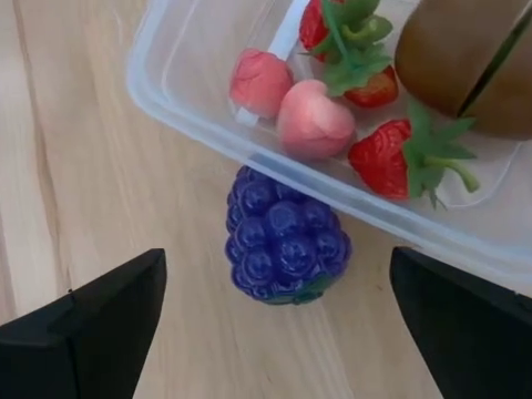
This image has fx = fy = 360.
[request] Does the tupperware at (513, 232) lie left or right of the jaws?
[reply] right
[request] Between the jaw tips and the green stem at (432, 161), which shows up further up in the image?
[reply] the green stem at (432, 161)
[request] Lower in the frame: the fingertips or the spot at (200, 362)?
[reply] the spot at (200, 362)
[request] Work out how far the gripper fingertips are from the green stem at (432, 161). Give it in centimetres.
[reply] 7
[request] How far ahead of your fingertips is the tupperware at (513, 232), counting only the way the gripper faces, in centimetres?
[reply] 3
